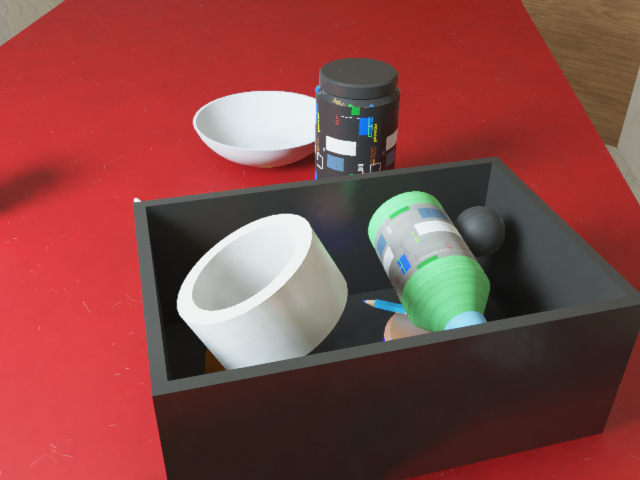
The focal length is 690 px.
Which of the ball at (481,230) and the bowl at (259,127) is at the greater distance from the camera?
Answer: The bowl, by depth.
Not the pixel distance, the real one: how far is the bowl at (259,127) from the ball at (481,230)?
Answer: 435 mm or so.
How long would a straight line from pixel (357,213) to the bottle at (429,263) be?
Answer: About 107 mm apart.
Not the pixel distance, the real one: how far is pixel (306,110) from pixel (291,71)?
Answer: Close to 222 mm.
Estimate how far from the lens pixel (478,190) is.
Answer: 587 mm, roughly.
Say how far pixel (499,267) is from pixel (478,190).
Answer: 68 mm
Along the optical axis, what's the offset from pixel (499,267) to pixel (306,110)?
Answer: Pixel (306,110) sits 289 mm further back.
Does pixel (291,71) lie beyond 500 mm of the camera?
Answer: Yep.
